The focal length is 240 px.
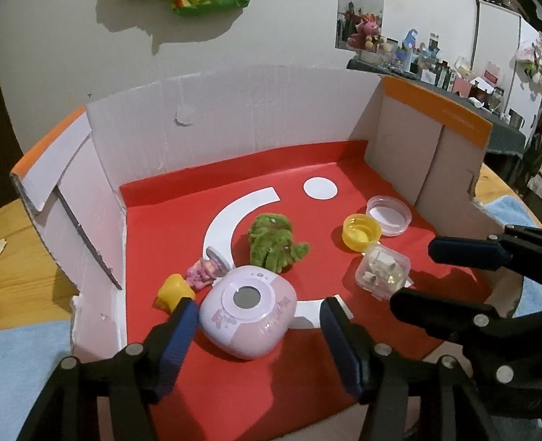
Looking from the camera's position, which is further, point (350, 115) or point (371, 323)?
point (350, 115)

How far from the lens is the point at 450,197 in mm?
173

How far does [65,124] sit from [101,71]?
1107 mm

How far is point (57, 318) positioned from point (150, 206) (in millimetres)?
132

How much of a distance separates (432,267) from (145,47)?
1.211 metres

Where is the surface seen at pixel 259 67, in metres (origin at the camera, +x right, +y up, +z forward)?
(-0.008, 0.126, 0.172)

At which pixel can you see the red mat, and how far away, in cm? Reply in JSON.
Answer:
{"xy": [297, 381], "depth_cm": 10.5}

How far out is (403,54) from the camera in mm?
900

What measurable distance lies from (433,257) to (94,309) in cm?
21.4

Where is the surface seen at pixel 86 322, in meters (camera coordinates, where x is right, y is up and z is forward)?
(-0.094, -0.050, 0.090)

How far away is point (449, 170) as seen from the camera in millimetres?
168

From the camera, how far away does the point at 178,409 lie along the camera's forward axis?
0.090 metres

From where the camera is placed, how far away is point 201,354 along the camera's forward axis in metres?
0.115

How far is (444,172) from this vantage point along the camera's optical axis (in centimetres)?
17.4

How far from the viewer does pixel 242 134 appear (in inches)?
8.01

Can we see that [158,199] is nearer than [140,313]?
No

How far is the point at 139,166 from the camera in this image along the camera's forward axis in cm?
18.1

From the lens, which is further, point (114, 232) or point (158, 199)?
point (158, 199)
